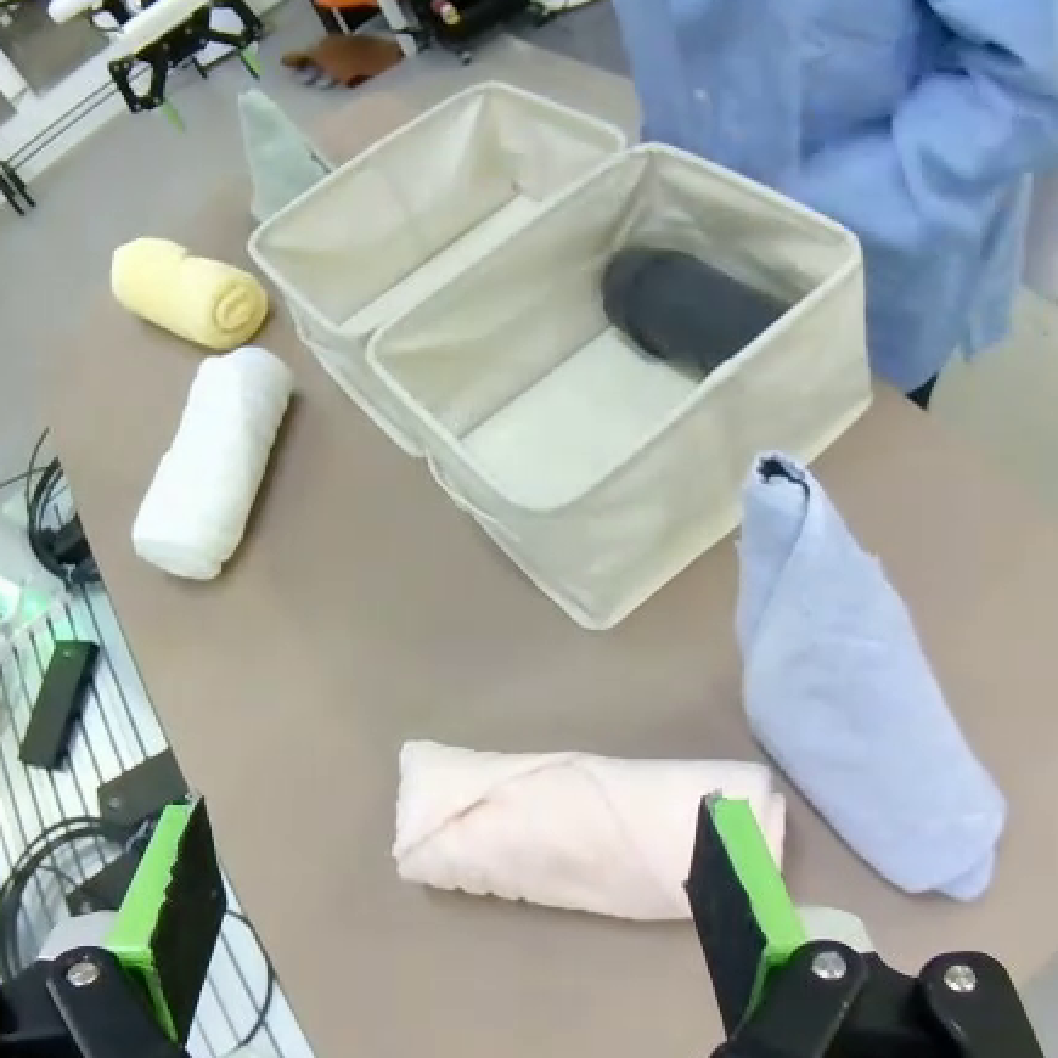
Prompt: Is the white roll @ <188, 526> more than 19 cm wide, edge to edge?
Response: No.

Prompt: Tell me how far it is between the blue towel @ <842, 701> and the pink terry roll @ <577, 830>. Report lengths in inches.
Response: 6.0 in.

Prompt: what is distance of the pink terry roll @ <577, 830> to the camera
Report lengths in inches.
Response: 17.5 in.

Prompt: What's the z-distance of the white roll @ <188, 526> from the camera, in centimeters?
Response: 67.3 cm.

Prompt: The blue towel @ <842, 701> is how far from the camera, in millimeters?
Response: 402 mm.

